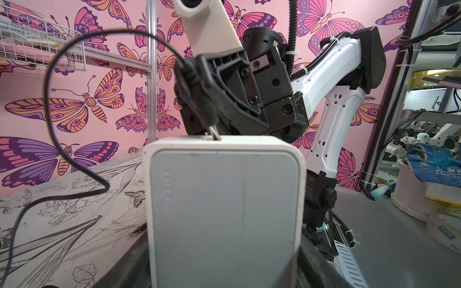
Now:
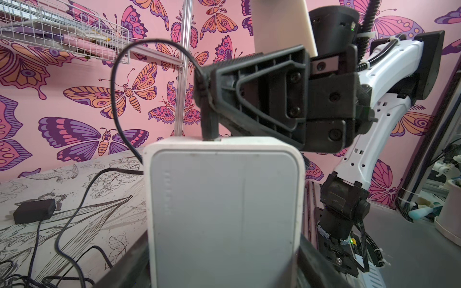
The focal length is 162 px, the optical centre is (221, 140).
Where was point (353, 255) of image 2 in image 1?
[328, 241]
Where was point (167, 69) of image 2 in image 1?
[134, 74]
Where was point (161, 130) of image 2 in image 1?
[133, 140]
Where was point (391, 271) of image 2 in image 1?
[362, 249]
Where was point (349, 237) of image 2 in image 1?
[324, 224]
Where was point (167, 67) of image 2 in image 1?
[134, 72]
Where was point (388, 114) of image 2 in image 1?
[343, 106]
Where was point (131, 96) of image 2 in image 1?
[94, 106]
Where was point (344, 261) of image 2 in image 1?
[320, 248]
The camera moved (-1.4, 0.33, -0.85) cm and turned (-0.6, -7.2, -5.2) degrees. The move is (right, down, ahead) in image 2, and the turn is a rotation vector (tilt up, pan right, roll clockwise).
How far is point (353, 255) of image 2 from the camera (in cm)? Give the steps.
Match in image 1: (328, 241)
Lens distortion: small, but non-square pixels can throw off triangulation
Depth: about 36.2 cm
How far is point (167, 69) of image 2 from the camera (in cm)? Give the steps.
Match in image 1: (134, 74)
Lens distortion: small
With the camera's turn undone = (134, 74) rotated by (0.6, 7.2, 5.2) degrees = (164, 69)
Disparity in x = 164 - 167 = -3 px, too small to triangulate
Depth: about 82.6 cm
